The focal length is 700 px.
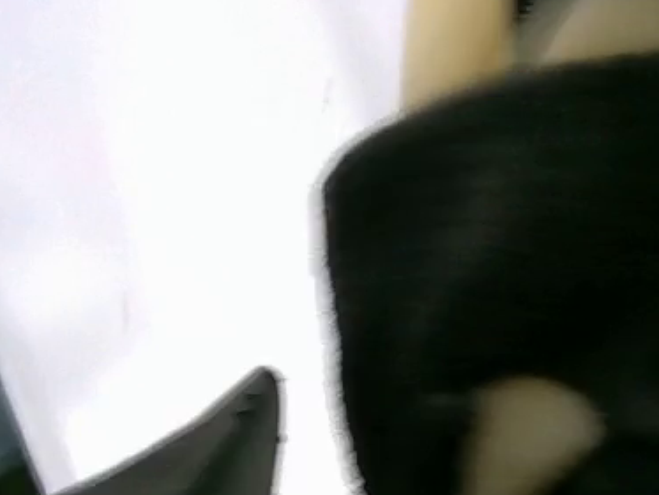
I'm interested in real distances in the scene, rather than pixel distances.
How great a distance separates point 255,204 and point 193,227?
0.180 ft

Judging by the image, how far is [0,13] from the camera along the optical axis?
47.5cm

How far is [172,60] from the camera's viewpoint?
14.54 inches

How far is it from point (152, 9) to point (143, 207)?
11.1cm

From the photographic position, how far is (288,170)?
1.082 feet

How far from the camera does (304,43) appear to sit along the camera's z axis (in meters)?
0.306

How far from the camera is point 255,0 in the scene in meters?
0.320

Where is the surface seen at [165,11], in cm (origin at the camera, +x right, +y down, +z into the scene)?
(-8.2, -11.9, 36.4)

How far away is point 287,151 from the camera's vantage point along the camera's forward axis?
328 mm

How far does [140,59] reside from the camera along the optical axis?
1.271 ft

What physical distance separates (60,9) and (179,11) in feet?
0.363

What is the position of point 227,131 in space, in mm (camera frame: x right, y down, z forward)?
(-50, -57, 353)

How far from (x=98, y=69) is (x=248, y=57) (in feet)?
0.421

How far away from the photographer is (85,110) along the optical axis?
43.6 cm

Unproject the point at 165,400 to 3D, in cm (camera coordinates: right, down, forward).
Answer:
(-10.4, 9.8, 45.4)

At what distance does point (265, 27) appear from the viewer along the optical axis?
320 mm
